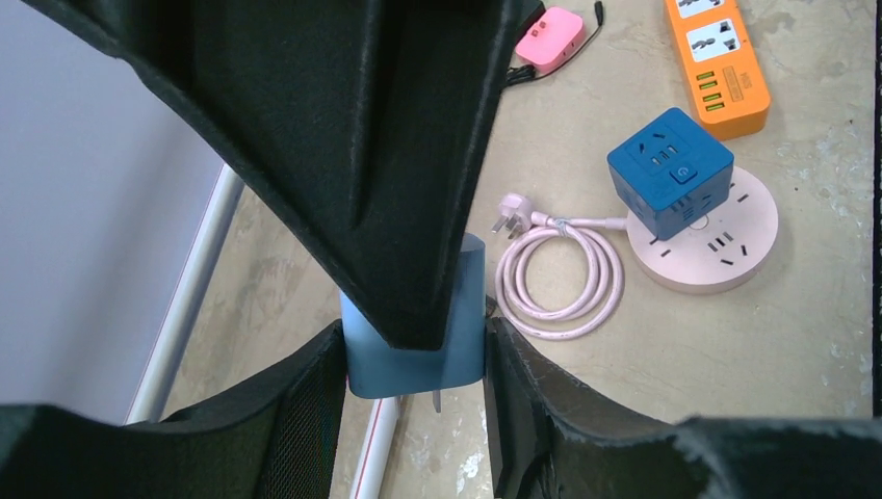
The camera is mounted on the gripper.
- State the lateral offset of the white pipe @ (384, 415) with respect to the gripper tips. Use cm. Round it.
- 5 cm left
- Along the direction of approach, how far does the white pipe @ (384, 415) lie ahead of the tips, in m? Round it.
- about 0.08 m
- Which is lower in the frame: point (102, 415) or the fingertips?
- point (102, 415)
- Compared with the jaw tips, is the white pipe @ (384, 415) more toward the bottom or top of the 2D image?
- bottom
